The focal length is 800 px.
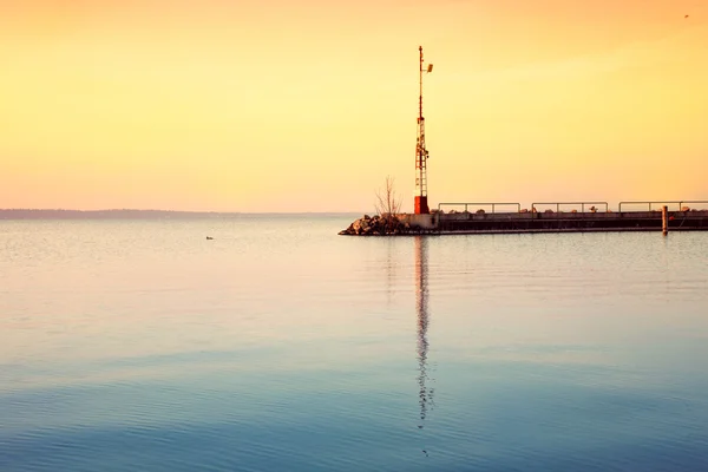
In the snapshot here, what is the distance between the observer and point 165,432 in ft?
39.7

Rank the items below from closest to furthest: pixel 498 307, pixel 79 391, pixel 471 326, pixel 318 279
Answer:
pixel 79 391 → pixel 471 326 → pixel 498 307 → pixel 318 279

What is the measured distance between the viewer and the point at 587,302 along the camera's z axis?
1114 inches

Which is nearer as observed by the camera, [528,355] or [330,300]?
[528,355]

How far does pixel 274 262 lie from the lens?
57.8m

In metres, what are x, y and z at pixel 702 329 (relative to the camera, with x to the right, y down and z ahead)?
(9.34, 2.51, 21.48)

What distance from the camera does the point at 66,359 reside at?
18.8m

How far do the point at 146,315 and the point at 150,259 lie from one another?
130ft

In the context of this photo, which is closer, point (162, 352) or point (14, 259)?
point (162, 352)

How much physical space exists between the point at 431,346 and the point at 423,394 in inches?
214

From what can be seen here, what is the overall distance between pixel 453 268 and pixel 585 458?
120 ft

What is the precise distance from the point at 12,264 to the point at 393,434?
5434cm

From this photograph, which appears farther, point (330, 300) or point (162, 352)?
point (330, 300)

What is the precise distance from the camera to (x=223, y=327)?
2378 cm

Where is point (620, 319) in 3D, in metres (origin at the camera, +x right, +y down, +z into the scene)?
(7.92, 2.48, 23.88)

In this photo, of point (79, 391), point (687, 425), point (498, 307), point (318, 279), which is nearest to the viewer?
point (687, 425)

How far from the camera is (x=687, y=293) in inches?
1234

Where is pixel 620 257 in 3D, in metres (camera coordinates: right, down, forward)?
(18.31, 1.50, 55.16)

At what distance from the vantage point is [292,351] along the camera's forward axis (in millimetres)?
19281

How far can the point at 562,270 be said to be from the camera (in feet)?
144

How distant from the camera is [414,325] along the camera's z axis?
23.5 meters

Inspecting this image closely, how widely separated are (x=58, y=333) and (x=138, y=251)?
57392 mm

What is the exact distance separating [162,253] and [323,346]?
5859 cm
